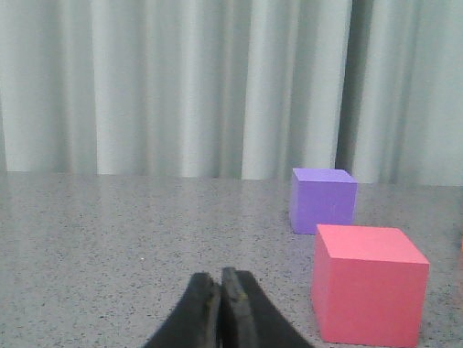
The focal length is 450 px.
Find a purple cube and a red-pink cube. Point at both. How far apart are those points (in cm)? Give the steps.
Purple cube: pixel (323, 194), depth ≈ 47.2 cm
Red-pink cube: pixel (370, 275), depth ≈ 28.1 cm
Difference in the image plane ≈ 5.4 cm
Depth difference = 47.2 − 28.1 = 19.1 cm
Total distance = √(difference in the image plane² + depth difference²) = √(5.4² + 19.1²) = 19.8 cm
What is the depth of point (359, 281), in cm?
28.3
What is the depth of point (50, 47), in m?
0.684
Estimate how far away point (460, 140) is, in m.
0.696
